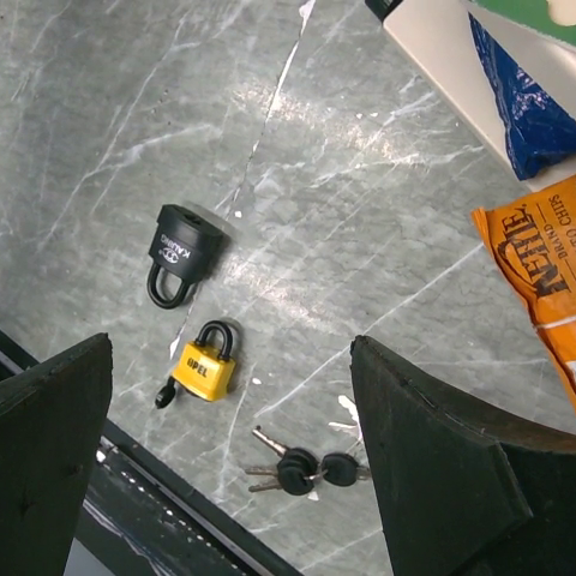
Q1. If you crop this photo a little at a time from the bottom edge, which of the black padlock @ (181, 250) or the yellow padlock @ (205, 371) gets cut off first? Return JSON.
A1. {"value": "the yellow padlock"}

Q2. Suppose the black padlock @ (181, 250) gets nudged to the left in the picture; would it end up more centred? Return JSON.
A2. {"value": "no"}

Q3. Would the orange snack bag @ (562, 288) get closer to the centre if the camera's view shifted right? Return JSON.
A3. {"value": "yes"}

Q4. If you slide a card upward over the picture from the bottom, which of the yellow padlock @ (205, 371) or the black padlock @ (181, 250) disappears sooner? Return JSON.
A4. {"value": "the yellow padlock"}

